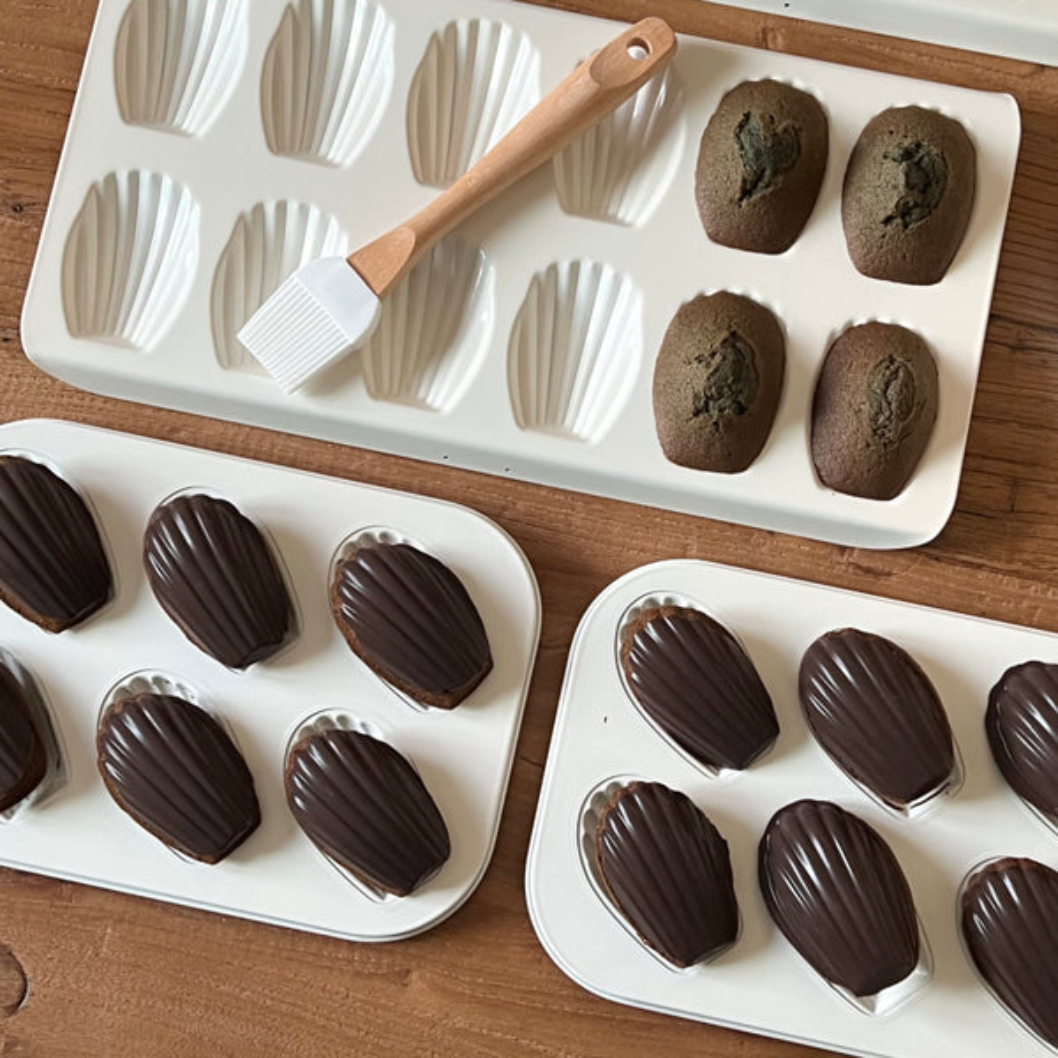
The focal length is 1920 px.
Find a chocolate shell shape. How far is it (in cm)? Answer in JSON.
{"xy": [840, 896], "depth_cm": 68.3}
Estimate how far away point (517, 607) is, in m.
0.72
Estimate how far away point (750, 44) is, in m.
0.73
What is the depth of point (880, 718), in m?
0.69
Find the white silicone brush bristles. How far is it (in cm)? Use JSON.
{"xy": [311, 321], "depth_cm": 70.6}
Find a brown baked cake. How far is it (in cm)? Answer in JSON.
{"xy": [718, 383], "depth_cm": 69.8}
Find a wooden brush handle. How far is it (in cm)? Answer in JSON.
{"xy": [526, 149], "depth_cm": 70.3}
